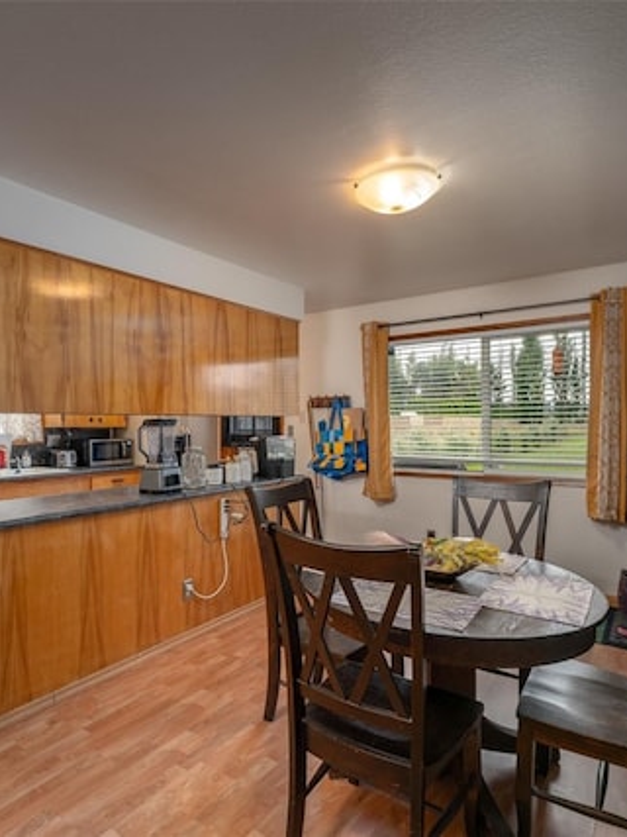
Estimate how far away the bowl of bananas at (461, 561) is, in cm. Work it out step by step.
Edges: (423, 560), (501, 554)
Actual span ≈ 30.4 cm
Span in the image = sqrt((501 - 423)^2 + (560 - 554)^2) = 78 px
Focal length ≈ 530 px
Depth = focal length * actual span / span in the image = 530 * 30.4 / 78 = 206.6 cm
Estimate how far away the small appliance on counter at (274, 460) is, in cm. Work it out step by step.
Edges: (276, 434), (276, 479)
Actual span ≈ 35.5 cm
Span in the image = 479 - 434 = 45 px
Depth = focal length * actual span / span in the image = 530 * 35.5 / 45 = 418.1 cm
